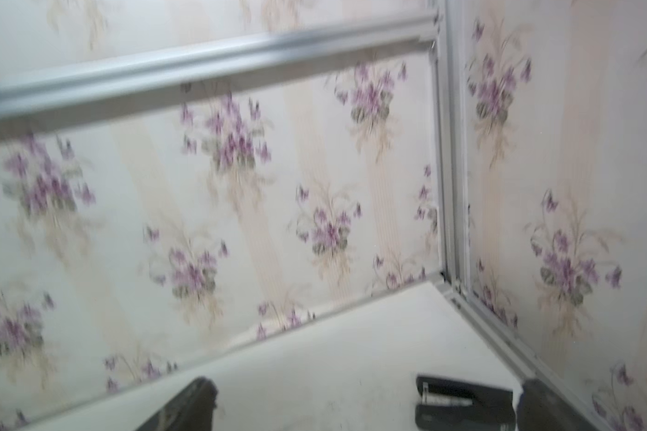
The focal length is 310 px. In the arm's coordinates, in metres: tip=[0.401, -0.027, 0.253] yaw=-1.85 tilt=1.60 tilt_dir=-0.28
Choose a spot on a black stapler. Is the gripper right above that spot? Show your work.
Black stapler: at (465, 406)
Spot straight below the gripper: below the picture
Gap right in the picture ≈ 0.073 m
Gap up in the picture ≈ 0.157 m
Picture right, in the arm's axes = (cos(yaw), sin(yaw)) = (cos(-1.85), sin(-1.85)) = (-0.276, -0.961)
Picture up, in the arm's axes = (-sin(yaw), cos(yaw)) = (0.961, -0.276)
Move = gap right × picture right + gap up × picture up = 0.073 × (-0.276, -0.961) + 0.157 × (0.961, -0.276) = (0.131, -0.113) m
New position = tip + move = (0.401, -0.027) + (0.131, -0.113) = (0.532, -0.140) m
Distance to move = √(0.131² + (-0.113)²) = 0.173 m
Lined up (within 0.02 m)? 0.173 ≥ 0.02, so no
